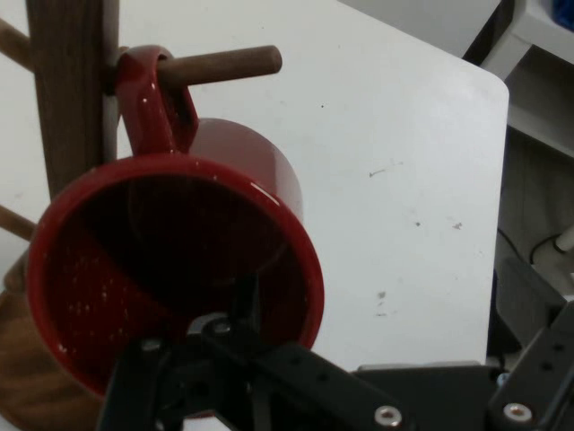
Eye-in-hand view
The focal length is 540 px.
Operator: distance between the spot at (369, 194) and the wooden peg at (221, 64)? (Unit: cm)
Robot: About 39.4 cm.
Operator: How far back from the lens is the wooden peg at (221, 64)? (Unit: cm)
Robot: About 17.7 cm.
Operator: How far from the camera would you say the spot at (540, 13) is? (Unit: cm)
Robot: About 104.2 cm.
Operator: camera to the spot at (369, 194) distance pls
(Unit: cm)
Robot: About 55.5 cm.
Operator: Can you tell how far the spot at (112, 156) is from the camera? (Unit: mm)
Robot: About 220 mm.
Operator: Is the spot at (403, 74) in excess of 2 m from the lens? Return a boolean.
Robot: False
